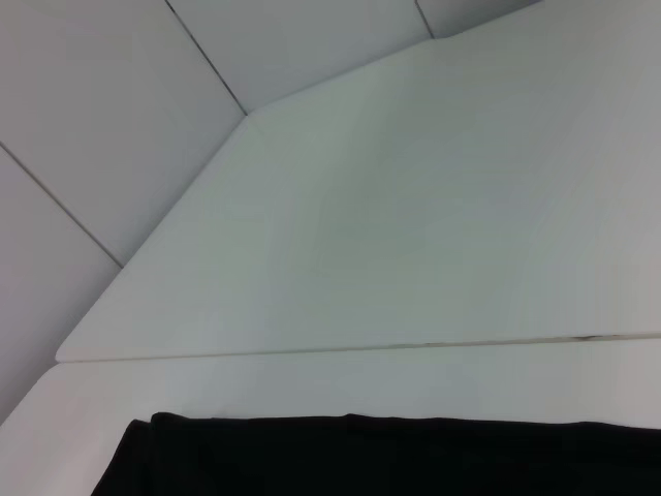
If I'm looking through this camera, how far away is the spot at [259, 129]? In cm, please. 108.8 cm.
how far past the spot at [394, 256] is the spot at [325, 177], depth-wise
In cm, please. 21.4 cm.
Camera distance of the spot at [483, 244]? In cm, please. 52.7 cm.
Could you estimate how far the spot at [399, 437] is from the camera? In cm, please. 42.0 cm.
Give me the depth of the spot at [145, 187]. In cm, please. 100.9 cm.
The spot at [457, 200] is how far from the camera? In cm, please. 59.7 cm.
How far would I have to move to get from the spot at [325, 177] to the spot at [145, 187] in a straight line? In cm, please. 36.2 cm.
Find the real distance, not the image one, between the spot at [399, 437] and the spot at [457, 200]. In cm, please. 25.8 cm.
